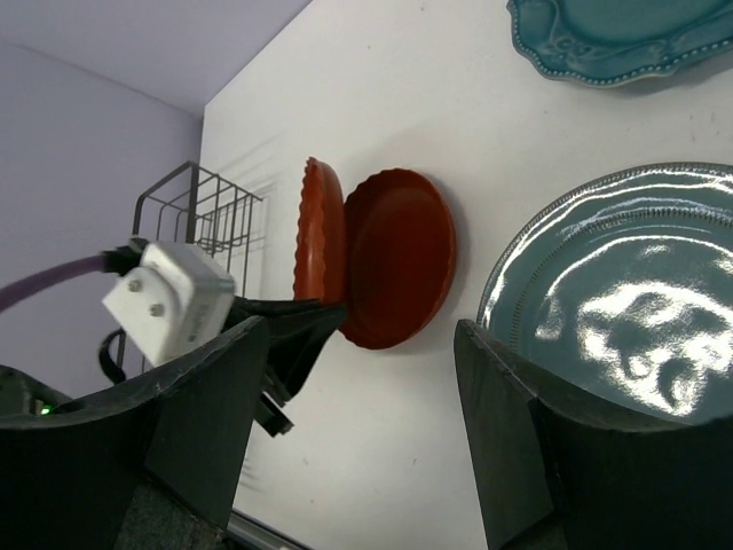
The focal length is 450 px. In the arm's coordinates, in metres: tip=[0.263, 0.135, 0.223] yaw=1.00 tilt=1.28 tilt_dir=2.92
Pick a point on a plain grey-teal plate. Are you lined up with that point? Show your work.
Plain grey-teal plate: at (609, 291)
Going straight down, the gripper lands at: (615, 357)
Gap right in the picture ≈ 0.002 m
Gap up in the picture ≈ 0.041 m
Picture right, in the arm's axes = (cos(yaw), sin(yaw)) = (cos(1.00), sin(1.00)) = (0.540, 0.841)
Picture up, in the arm's axes = (-sin(yaw), cos(yaw)) = (-0.841, 0.540)
Move = gap right × picture right + gap up × picture up = 0.002 × (0.540, 0.841) + 0.041 × (-0.841, 0.540) = (-0.033, 0.024) m
Goal = tip + move = (0.263, 0.135) + (-0.033, 0.024) = (0.230, 0.159) m
Distance to move = √((-0.033)² + 0.024²) = 0.041 m
Lined up (within 0.02 m)? 0.041 ≥ 0.02, so no
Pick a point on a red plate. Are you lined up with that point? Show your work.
Red plate: at (401, 232)
Going straight down, the gripper lands at: (615, 357)
Gap right in the picture ≈ -0.177 m
Gap up in the picture ≈ 0.126 m
Picture right, in the arm's axes = (cos(yaw), sin(yaw)) = (cos(1.00), sin(1.00)) = (0.540, 0.841)
Picture up, in the arm's axes = (-sin(yaw), cos(yaw)) = (-0.841, 0.540)
Move = gap right × picture right + gap up × picture up = -0.177 × (0.540, 0.841) + 0.126 × (-0.841, 0.540) = (-0.202, -0.081) m
Goal = tip + move = (0.263, 0.135) + (-0.202, -0.081) = (0.061, 0.054) m
Distance to move = √((-0.202)² + (-0.081)²) = 0.218 m
Lined up (within 0.02 m)? 0.218 ≥ 0.02, so no
